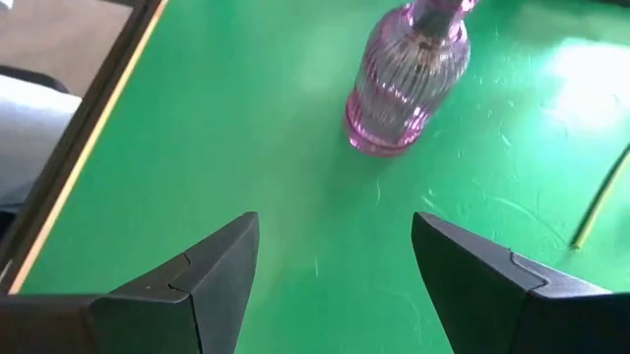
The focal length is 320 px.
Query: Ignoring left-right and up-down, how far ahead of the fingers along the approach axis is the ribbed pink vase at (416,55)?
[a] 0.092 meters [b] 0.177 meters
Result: a
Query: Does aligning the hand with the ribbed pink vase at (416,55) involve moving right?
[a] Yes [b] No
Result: a
